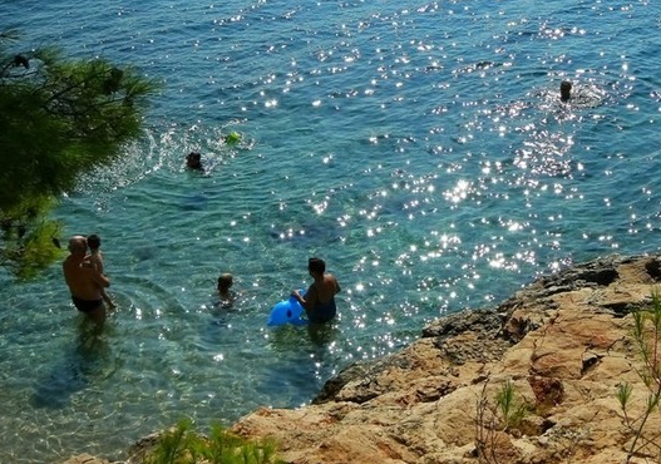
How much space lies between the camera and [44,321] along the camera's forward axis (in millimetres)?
14489

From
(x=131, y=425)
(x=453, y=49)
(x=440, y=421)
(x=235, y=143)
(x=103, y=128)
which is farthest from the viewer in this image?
(x=453, y=49)

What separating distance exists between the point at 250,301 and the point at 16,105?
810cm

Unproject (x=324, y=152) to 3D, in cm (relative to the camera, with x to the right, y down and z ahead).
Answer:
(-10, -135, 1846)

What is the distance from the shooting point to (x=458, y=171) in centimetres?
1776

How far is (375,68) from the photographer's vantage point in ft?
70.6

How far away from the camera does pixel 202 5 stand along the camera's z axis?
24.8 metres

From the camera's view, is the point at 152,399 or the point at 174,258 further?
the point at 174,258

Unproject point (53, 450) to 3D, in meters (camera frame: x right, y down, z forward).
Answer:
(-2.95, 2.33, 12.05)

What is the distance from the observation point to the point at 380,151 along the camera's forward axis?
1847cm

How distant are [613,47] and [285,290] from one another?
408 inches

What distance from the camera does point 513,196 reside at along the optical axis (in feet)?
55.8

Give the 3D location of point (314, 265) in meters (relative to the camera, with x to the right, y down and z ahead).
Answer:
(-0.20, 0.41, 13.73)

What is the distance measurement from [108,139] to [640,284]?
8.22 meters

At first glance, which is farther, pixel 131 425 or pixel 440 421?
pixel 131 425

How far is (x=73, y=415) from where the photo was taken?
12.7 m

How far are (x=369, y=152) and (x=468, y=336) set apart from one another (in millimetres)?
5810

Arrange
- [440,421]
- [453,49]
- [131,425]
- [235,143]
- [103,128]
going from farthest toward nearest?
[453,49], [235,143], [131,425], [440,421], [103,128]

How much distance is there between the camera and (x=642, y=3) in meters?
23.9

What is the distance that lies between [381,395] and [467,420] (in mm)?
1738

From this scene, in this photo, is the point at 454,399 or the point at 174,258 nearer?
the point at 454,399

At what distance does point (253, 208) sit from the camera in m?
16.9

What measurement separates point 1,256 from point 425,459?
394 centimetres
